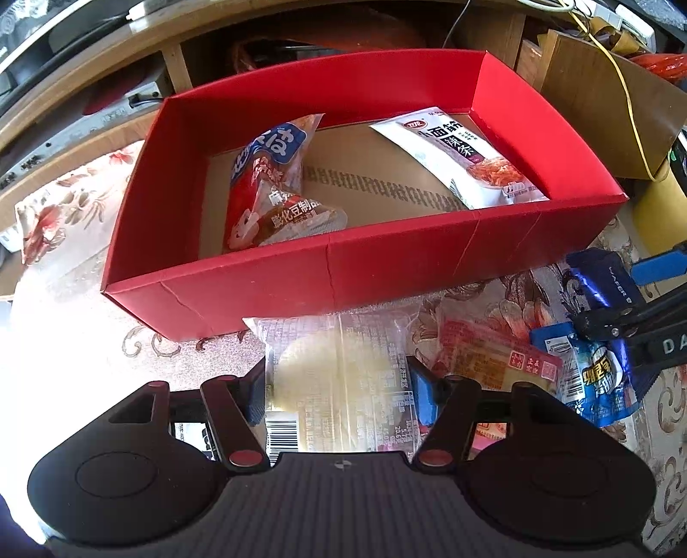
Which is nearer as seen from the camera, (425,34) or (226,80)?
(226,80)

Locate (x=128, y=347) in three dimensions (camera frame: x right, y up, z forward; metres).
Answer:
(-0.139, -0.037, 0.172)

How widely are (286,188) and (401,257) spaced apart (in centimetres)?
8.5

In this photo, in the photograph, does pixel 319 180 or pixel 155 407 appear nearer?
pixel 155 407

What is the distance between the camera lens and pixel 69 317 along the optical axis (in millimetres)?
182

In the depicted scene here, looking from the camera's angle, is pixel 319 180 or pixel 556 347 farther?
pixel 319 180

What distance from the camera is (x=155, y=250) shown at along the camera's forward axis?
162mm

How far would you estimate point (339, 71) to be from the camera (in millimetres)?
217

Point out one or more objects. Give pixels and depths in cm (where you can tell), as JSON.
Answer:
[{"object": "red-and-blue snack bag", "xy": [275, 185], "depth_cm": 17.7}, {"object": "red-and-clear packet", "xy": [494, 365]}, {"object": "pale round cake", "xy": [339, 378]}, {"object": "dark blue wafer biscuit packet", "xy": [601, 279], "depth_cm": 14.7}, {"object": "red box", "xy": [387, 266], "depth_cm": 14.0}, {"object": "light blue packet", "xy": [593, 378], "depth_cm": 13.5}]

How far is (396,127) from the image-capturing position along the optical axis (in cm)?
22.4

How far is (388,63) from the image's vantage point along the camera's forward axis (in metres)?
0.216

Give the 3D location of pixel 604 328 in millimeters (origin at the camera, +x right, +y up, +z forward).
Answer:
(144, -21, 133)

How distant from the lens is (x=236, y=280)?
0.413ft

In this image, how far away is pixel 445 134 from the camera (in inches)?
8.71

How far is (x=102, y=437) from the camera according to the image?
55 mm

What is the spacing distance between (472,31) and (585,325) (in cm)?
46.8

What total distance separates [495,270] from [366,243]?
9.3 cm

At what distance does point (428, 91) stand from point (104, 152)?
0.319m
